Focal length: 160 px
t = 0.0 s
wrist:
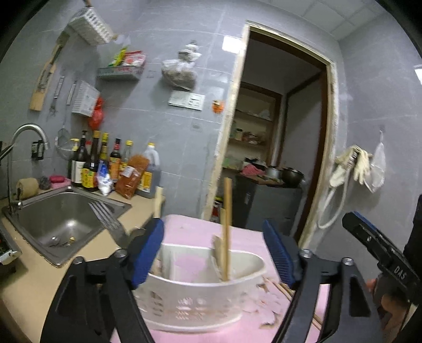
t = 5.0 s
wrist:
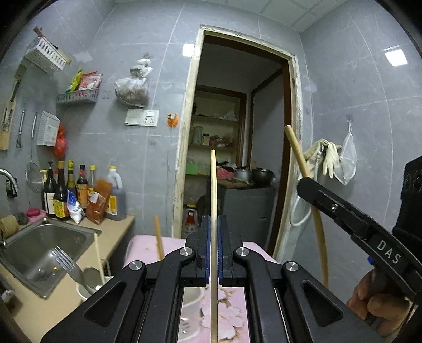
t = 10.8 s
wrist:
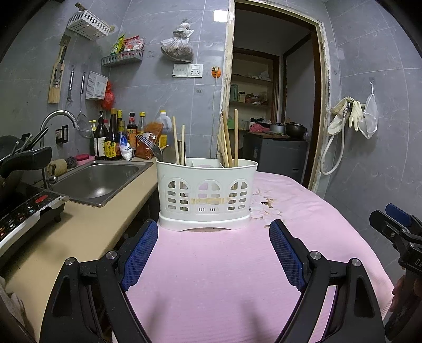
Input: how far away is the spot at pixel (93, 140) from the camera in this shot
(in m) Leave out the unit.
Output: 0.706
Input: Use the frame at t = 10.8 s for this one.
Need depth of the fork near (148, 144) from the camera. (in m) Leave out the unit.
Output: 0.279
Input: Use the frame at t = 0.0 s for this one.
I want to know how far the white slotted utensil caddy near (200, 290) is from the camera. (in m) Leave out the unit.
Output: 0.139
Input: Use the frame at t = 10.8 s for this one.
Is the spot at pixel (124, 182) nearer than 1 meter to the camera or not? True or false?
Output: true
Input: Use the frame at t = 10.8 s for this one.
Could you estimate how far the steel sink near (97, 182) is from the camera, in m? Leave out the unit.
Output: 0.652
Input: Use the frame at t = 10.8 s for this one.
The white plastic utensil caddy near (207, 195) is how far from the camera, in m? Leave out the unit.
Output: 0.274
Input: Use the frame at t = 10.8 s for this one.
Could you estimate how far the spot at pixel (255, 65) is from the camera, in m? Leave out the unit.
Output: 1.864
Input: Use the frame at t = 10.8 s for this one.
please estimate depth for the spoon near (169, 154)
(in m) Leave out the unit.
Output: 0.284
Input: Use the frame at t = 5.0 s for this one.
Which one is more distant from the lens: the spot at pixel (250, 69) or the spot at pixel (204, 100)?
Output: spot at pixel (204, 100)
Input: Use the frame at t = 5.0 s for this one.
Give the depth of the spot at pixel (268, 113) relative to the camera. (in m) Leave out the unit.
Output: 1.552
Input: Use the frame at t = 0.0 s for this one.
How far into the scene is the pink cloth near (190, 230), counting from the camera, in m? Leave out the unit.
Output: 0.489
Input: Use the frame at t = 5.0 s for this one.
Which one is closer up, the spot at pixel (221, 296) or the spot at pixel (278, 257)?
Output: spot at pixel (221, 296)
